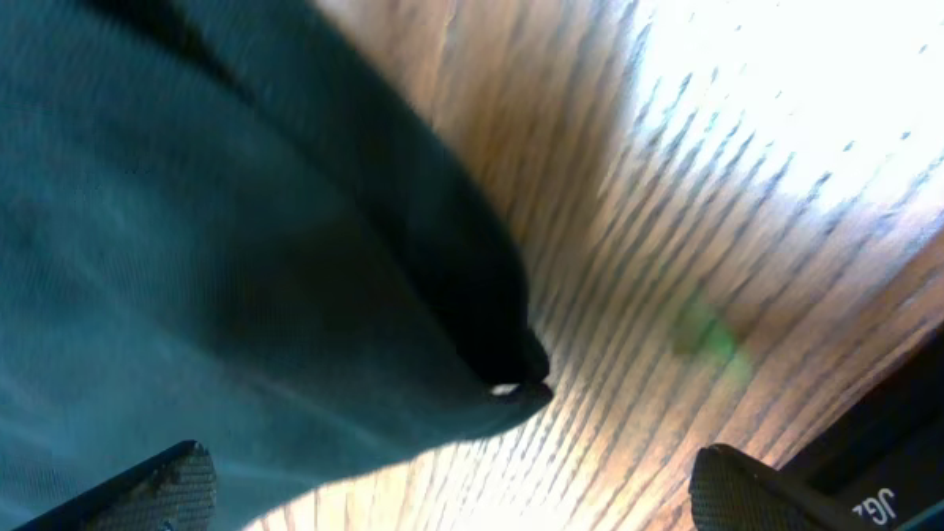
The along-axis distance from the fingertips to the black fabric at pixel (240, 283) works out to 2 centimetres.
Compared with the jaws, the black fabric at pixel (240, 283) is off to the left.
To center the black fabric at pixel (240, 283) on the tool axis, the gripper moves 4 centimetres left and 3 centimetres up.
